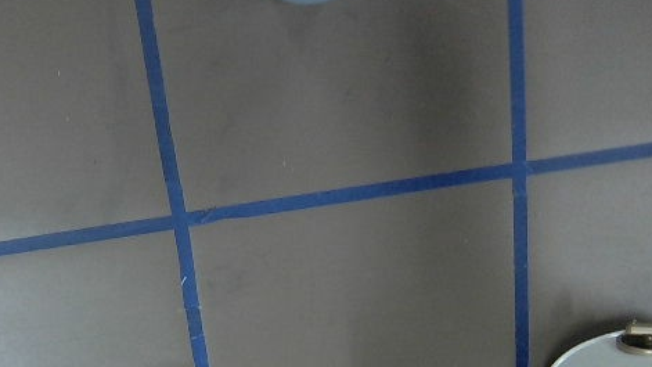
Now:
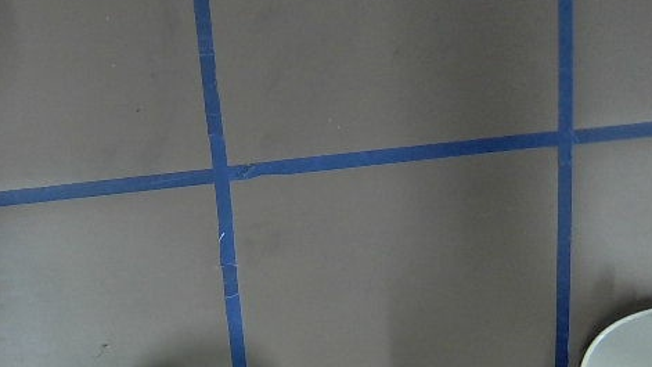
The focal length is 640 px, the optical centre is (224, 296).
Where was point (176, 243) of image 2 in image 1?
[140, 288]
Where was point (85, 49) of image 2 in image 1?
[38, 105]
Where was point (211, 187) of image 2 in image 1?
[170, 233]
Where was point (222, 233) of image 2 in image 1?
[184, 277]
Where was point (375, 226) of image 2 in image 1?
[334, 263]
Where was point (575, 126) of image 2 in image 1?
[528, 157]
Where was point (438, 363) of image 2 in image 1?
out of view
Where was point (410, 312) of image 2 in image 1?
[372, 344]
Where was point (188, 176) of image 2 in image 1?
[148, 224]
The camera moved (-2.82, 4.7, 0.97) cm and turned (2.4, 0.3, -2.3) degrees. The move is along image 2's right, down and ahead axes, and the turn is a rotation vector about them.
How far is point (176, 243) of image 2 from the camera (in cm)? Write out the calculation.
In image 1: (140, 288)
Lens distortion: small
Without the rotation = (140, 288) rotated by (-2.4, -0.3, 2.3) degrees = (136, 311)
Shift in y = 311 - 243 = 68 px
Pixels from centre = 311 - 296 = 15 px
Depth = (focal length * move down - pixels from centre * move ahead) / shift = (640 * 4.7 - 15 * 0.97) / 68 = (3008 - 14.55) / 68 = 2993.45 / 68 = 44.0 cm
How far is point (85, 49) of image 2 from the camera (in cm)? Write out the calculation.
In image 1: (38, 105)
Lens distortion: small
Without the rotation = (38, 105) rotated by (-2.4, -0.3, 2.3) degrees = (44, 126)
Shift in y = 126 - 49 = 77 px
Pixels from centre = 126 - 296 = -170 px
Depth = (focal length * move down - pixels from centre * move ahead) / shift = (640 * 4.7 - (-170) * 0.97) / 77 = (3008 - (-164.9)) / 77 = 3172.9 / 77 = 41.2 cm
